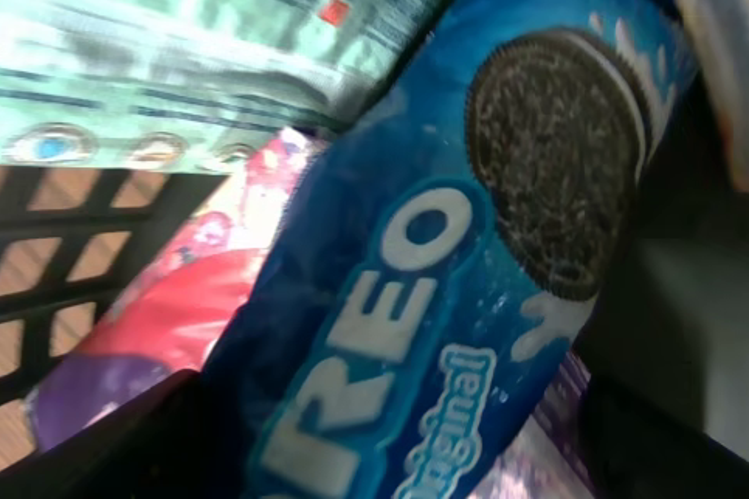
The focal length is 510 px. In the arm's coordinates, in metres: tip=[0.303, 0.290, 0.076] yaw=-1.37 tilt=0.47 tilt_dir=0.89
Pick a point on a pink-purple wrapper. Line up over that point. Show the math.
Pink-purple wrapper: at (155, 327)
Going straight down, the gripper lands at: (384, 399)
Error right in the image ≈ -0.059 m
Error up in the image ≈ 0.005 m
Image right, in the arm's axes = (cos(yaw), sin(yaw)) = (cos(-1.37), sin(-1.37)) = (0.199, -0.980)
Image up, in the arm's axes = (-sin(yaw), cos(yaw)) = (0.980, 0.199)
Move = error right * image right + error up * image up = -0.059 * (0.199, -0.980) + 0.005 * (0.980, 0.199) = (-0.007, 0.059) m
New position = tip + move = (0.303, 0.290) + (-0.007, 0.059) = (0.296, 0.349) m
Distance to move = sqrt((-0.007)^2 + 0.059^2) = 0.059 m
Lined up to begin with (within 0.02 m)? 0.059 >= 0.02, so no
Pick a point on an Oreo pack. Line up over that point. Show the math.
Oreo pack: at (402, 298)
Going straight down, the gripper lands at: (384, 399)
Error right in the image ≈ 0.006 m
Error up in the image ≈ 0.022 m
Image right, in the arm's axes = (cos(yaw), sin(yaw)) = (cos(-1.37), sin(-1.37)) = (0.199, -0.980)
Image up, in the arm's axes = (-sin(yaw), cos(yaw)) = (0.980, 0.199)
Move = error right * image right + error up * image up = 0.006 * (0.199, -0.980) + 0.022 * (0.980, 0.199) = (0.023, -0.002) m
New position = tip + move = (0.303, 0.290) + (0.023, -0.002) = (0.326, 0.288) m
Distance to move = sqrt(0.023^2 + (-0.002)^2) = 0.023 m
Lined up to begin with (within 0.02 m)? 0.023 >= 0.02, so no
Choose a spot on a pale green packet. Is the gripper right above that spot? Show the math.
Pale green packet: at (169, 34)
Going straight down, the gripper lands at: (384, 399)
Error right in the image ≈ -0.031 m
Error up in the image ≈ 0.064 m
Image right, in the arm's axes = (cos(yaw), sin(yaw)) = (cos(-1.37), sin(-1.37)) = (0.199, -0.980)
Image up, in the arm's axes = (-sin(yaw), cos(yaw)) = (0.980, 0.199)
Move = error right * image right + error up * image up = -0.031 * (0.199, -0.980) + 0.064 * (0.980, 0.199) = (0.057, 0.043) m
New position = tip + move = (0.303, 0.290) + (0.057, 0.043) = (0.360, 0.333) m
Distance to move = sqrt(0.057^2 + 0.043^2) = 0.071 m
Lined up (within 0.02 m)? 0.071 >= 0.02, so no
